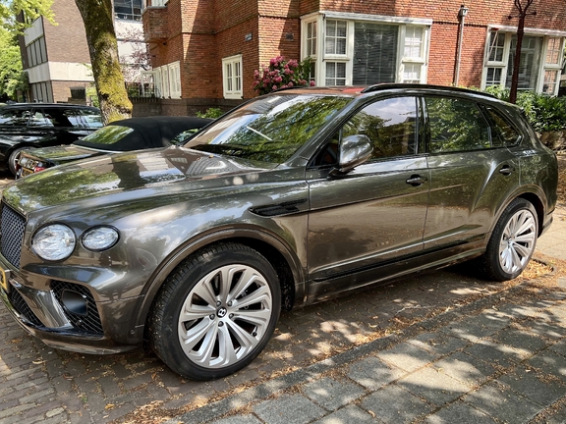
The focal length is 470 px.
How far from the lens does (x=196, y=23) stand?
16.5 m

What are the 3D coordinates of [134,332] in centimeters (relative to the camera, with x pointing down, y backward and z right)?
(66, -257, -82)

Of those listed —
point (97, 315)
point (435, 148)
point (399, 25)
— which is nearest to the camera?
point (97, 315)

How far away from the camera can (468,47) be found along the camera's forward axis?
15.2 m

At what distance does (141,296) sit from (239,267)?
1.92ft

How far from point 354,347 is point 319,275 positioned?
584mm

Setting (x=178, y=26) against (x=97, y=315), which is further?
(x=178, y=26)

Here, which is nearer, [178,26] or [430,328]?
[430,328]

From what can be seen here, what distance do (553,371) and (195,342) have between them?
2.30 meters

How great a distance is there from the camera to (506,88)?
16188mm

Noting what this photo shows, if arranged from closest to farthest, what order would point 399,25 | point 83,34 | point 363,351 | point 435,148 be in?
point 363,351
point 435,148
point 399,25
point 83,34

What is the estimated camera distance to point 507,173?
4.24 m

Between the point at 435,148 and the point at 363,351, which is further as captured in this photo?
the point at 435,148

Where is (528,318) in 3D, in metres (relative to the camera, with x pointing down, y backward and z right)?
(0.86, -3.81, 1.99)

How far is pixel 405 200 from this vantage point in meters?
3.58

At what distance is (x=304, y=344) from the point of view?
3.38 m

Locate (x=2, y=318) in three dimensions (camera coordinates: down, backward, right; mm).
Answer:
(844, -3706, -2221)

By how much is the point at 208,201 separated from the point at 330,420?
4.55ft

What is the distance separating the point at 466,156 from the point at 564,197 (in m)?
5.54

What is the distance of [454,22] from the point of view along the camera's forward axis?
14.8 metres

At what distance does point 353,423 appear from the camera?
8.22 ft

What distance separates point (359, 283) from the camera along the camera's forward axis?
3.47 metres

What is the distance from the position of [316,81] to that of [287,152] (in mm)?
10406
